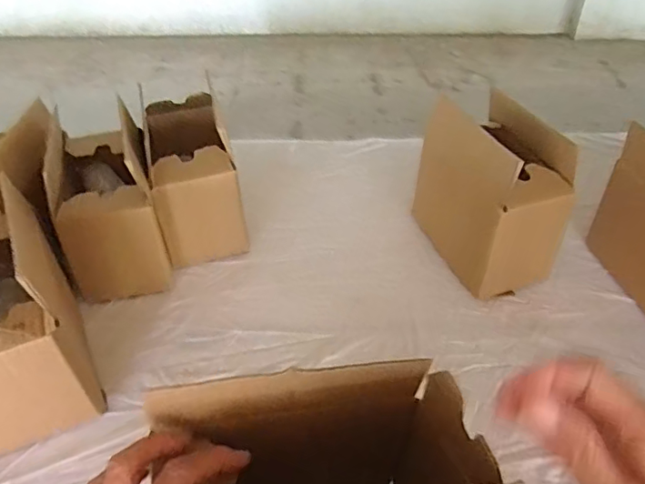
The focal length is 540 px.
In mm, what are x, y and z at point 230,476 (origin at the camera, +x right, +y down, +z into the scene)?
(-53, 135, 313)

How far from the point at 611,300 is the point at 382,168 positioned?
34.6cm

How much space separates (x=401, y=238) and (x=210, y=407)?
0.391m

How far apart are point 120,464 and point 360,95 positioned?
2.662 meters

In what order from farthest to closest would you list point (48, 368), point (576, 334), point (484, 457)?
point (576, 334) > point (48, 368) > point (484, 457)

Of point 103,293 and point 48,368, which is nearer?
point 48,368

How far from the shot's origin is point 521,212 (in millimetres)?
522

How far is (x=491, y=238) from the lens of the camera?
1.750 ft

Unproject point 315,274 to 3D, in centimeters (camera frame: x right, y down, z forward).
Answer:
(-0.8, 3.7, 61.7)

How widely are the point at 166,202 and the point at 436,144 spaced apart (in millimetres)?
304

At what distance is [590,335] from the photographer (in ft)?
1.808

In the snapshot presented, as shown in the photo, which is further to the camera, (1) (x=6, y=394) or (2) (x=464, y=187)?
(2) (x=464, y=187)

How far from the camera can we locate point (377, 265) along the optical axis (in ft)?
2.047

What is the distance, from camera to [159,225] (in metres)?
0.581

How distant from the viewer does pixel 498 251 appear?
0.543 meters

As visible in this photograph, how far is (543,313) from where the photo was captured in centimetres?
57.5

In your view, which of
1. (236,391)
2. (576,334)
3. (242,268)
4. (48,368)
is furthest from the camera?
(242,268)

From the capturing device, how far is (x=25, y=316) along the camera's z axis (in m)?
0.420

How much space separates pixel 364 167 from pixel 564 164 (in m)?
0.315

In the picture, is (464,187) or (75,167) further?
(75,167)

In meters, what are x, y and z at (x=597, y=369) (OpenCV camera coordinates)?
(0.127, 0.059, 0.253)

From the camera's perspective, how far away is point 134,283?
59.9cm

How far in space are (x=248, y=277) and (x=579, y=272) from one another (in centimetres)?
37.7
